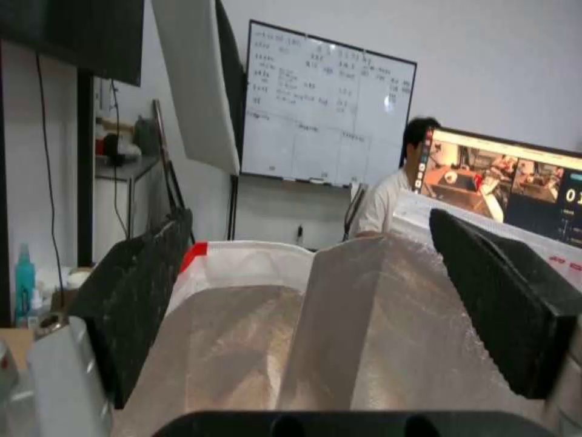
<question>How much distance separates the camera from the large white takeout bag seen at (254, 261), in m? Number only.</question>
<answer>0.242</answer>
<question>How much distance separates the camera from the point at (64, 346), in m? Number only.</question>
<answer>0.066</answer>
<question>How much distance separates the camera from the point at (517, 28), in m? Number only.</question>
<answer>3.022</answer>
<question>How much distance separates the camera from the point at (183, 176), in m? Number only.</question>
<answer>2.777</answer>
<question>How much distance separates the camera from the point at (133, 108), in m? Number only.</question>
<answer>2.555</answer>
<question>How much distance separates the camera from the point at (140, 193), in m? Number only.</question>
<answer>1.921</answer>
